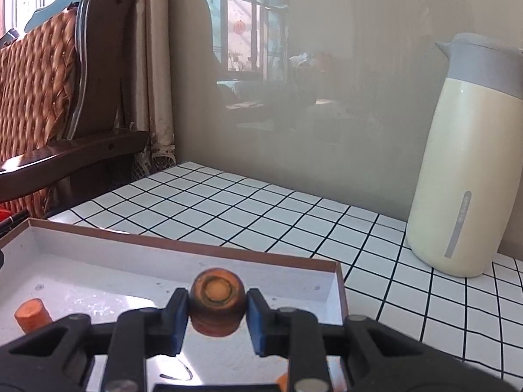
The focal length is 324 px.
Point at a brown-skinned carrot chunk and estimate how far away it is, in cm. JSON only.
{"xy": [218, 306], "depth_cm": 12.9}
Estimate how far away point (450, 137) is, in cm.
27.1
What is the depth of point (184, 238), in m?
0.387
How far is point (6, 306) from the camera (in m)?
0.261
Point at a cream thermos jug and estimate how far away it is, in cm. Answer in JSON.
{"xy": [482, 154], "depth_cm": 24.4}
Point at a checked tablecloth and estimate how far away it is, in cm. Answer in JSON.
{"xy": [269, 207], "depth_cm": 46.3}
